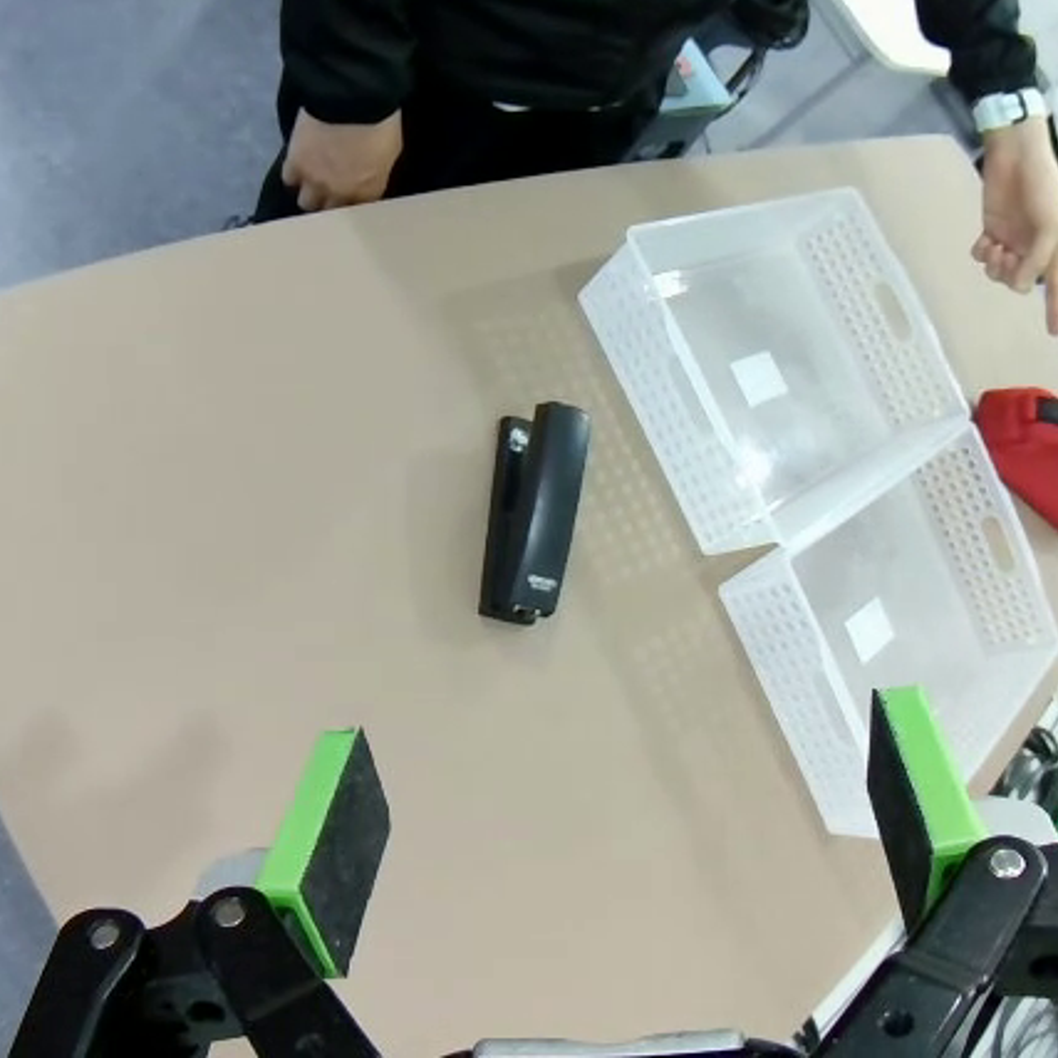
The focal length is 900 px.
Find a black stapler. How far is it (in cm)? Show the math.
Position in the image: (533, 509)
Edges: (523, 622), (547, 403)
Apparent span = √((547 - 523)² + (622 - 403)²) = 220 px
True span ≈ 11.6 cm
Depth = focal length × true span / apparent span = 900 × 11.6 / 220 = 47.5 cm
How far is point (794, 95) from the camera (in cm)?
247.0
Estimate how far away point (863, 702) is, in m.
0.61
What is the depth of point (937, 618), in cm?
69.2
